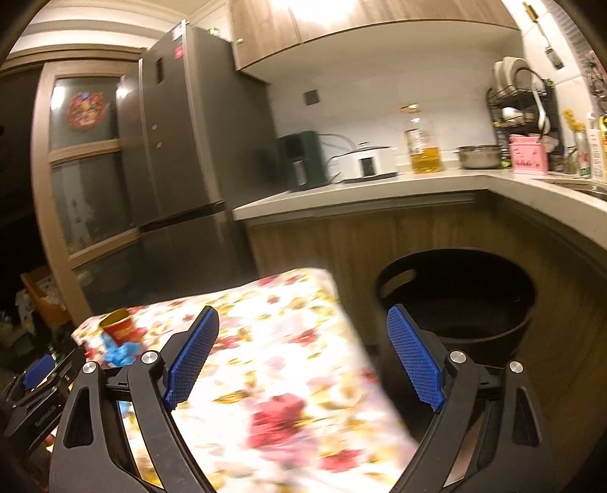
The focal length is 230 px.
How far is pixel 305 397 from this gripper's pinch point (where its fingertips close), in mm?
158

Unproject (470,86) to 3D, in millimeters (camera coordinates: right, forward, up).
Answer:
(940, 803, 901)

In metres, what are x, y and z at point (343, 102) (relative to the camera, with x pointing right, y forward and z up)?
(0.236, 1.132, 0.830)

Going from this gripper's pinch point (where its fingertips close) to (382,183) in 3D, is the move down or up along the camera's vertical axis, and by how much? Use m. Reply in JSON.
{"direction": "up", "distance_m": 0.246}

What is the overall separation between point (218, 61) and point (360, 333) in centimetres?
145.2

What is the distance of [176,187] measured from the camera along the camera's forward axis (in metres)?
0.887

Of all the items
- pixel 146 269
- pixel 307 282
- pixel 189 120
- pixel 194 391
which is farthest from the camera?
pixel 146 269

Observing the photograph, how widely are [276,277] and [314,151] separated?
80.0 cm

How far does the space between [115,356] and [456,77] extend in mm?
1693

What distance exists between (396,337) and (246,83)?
4.549 ft

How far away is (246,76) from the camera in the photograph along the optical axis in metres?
1.029

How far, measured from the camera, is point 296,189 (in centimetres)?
113.0

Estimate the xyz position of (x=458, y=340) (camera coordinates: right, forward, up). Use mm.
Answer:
(131, 153, -77)

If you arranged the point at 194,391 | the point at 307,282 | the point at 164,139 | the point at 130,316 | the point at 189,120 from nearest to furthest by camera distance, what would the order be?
the point at 194,391, the point at 130,316, the point at 307,282, the point at 189,120, the point at 164,139

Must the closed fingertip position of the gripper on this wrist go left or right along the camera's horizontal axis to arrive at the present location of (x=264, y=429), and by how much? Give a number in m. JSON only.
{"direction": "left", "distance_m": 0.039}

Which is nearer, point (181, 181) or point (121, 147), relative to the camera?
point (181, 181)

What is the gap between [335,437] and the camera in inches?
6.47

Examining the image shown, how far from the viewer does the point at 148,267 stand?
1.234 m

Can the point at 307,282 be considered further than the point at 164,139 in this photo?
No

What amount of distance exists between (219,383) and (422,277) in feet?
1.124

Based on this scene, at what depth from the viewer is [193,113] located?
2.430 feet

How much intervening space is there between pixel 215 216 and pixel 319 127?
814mm

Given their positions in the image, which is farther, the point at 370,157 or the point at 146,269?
the point at 146,269

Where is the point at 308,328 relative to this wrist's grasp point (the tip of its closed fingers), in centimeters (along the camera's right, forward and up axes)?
(0.9, 22.2, -8.9)

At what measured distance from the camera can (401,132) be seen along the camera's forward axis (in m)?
1.078

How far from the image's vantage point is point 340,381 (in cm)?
23.2

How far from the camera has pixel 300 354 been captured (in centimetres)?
29.9
